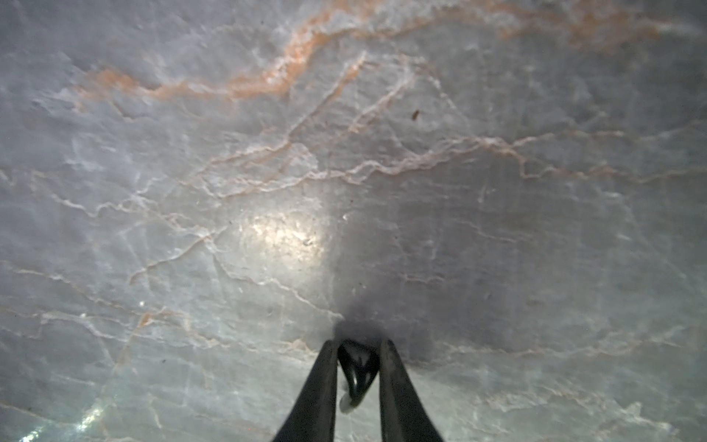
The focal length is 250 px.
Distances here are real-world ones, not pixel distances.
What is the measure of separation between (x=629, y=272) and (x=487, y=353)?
0.163ft

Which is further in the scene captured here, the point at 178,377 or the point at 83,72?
the point at 178,377

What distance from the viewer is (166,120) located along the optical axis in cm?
8.1

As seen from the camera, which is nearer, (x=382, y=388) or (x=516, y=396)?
(x=382, y=388)

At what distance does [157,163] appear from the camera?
0.086 meters

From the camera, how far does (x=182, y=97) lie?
7.8 centimetres

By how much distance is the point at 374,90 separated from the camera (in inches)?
2.77

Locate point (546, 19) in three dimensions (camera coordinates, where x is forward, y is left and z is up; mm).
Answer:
(61, -46, 44)

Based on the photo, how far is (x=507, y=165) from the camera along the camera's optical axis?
72 millimetres

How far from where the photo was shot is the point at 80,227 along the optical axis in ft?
0.321

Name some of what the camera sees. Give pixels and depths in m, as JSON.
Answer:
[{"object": "tiny black earbud", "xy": [357, 369], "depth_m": 0.092}, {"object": "tabletop", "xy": [268, 153], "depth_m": 0.079}]

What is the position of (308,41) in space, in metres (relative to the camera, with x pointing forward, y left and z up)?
(0.069, 0.014, 0.045)

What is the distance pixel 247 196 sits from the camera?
85 mm

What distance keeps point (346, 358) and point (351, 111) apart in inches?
3.25

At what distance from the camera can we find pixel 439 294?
86 mm

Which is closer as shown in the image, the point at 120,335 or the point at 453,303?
the point at 453,303

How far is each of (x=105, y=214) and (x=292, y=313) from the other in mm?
80

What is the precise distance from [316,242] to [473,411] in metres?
0.090
